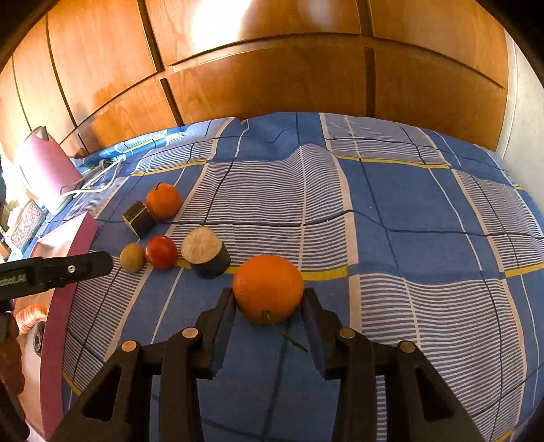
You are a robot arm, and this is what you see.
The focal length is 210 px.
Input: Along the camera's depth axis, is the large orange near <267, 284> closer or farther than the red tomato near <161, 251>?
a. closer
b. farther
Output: a
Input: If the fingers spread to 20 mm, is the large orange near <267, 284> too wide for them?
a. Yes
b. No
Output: a
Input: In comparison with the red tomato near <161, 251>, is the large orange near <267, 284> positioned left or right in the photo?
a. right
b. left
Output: a
